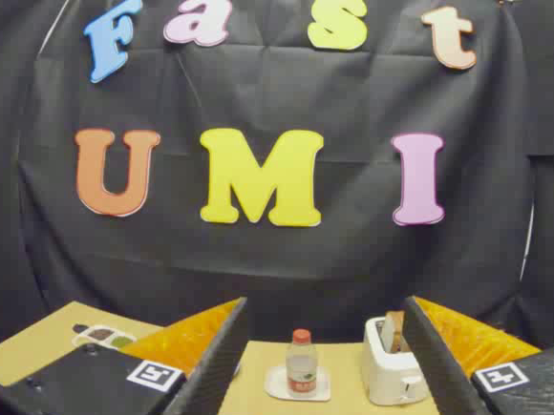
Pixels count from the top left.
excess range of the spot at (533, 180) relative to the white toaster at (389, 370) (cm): 27
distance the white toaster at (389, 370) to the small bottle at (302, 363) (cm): 15
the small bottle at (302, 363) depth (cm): 49
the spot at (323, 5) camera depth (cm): 77
